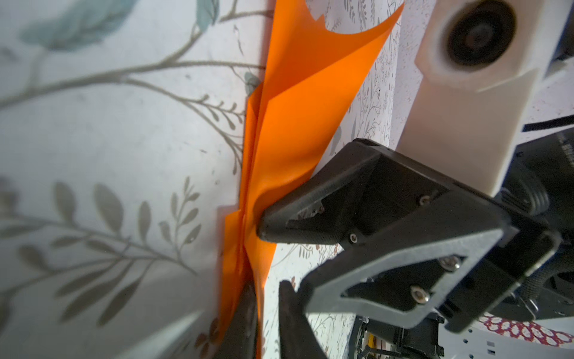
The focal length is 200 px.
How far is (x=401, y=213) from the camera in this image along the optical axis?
11.1 centimetres

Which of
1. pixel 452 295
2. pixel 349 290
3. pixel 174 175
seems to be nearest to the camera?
pixel 174 175

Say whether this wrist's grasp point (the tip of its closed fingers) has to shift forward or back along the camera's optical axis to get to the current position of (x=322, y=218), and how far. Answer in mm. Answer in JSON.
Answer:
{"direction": "forward", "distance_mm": 41}

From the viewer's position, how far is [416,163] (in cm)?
11.5

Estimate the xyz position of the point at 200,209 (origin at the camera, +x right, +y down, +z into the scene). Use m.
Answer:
(-0.024, 0.010, 0.069)

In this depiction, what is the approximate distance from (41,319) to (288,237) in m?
0.085

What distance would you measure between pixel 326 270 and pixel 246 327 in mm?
32

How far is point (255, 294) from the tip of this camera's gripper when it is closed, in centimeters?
1.3

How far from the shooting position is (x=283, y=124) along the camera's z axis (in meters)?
0.088

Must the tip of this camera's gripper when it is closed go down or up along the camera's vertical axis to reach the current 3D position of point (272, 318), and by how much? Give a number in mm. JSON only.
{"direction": "down", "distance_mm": 27}

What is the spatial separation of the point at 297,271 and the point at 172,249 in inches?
3.98

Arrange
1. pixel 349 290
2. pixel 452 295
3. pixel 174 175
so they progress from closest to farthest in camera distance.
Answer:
pixel 174 175
pixel 349 290
pixel 452 295

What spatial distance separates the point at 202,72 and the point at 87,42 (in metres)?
0.028

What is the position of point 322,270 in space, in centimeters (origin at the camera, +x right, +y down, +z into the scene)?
(1.8, 3.0, 6.9)

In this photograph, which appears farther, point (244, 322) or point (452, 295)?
point (452, 295)

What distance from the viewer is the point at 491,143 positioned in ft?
0.314

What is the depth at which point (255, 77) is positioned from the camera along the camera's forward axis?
8.4cm

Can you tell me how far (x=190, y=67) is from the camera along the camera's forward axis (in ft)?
0.198

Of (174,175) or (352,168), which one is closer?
(174,175)

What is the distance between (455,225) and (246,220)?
0.263ft

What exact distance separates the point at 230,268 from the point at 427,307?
9.4 centimetres

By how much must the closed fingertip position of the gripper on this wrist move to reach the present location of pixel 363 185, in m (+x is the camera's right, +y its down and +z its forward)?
(0.057, -0.046, 0.027)

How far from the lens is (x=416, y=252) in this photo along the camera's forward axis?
2.84 inches

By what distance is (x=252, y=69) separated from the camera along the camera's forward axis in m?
0.082

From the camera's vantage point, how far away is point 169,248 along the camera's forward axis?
0.202 feet

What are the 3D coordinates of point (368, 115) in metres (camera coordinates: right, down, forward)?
(0.133, -0.078, 0.270)

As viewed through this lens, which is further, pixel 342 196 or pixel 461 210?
pixel 342 196
